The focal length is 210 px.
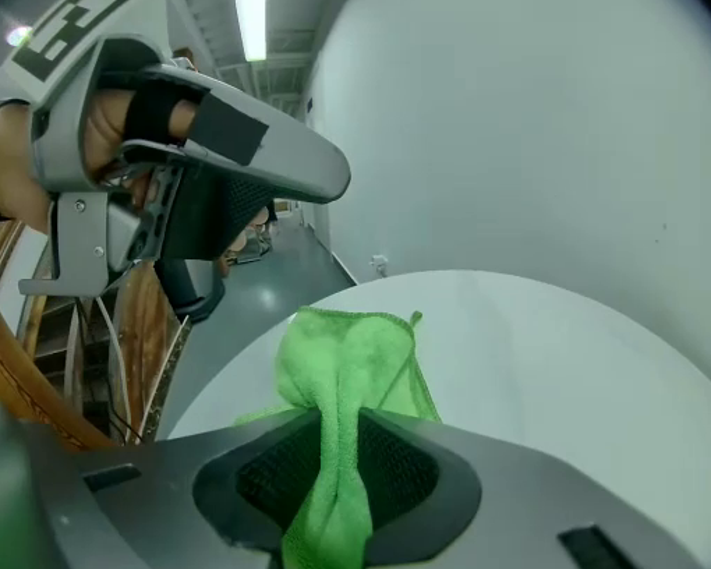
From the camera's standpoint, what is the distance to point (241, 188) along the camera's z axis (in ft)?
0.358

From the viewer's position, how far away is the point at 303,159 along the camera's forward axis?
0.288 feet

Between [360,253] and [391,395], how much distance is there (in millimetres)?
1383

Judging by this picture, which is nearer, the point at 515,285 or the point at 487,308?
the point at 487,308

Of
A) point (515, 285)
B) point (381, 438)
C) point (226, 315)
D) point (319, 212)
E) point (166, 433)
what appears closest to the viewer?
point (381, 438)

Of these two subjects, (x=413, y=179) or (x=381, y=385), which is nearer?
(x=381, y=385)

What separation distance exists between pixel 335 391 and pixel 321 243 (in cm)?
286.9

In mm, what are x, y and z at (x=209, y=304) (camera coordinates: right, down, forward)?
(-1148, 138, 1449)

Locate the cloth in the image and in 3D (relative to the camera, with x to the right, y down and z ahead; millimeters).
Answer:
(347, 352), at (-4, 40, 121)

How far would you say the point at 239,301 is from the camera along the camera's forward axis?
1.646 meters

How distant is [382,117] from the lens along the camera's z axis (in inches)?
34.05

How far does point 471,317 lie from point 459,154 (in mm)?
570

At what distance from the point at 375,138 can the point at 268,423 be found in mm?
1211

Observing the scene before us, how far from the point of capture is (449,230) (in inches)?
25.56

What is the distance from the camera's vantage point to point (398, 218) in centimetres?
93.7

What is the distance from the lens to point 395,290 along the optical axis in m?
0.242

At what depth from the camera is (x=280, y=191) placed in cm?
10.0

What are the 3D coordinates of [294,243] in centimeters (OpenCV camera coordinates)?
(-85.0, -59.2, 291.0)
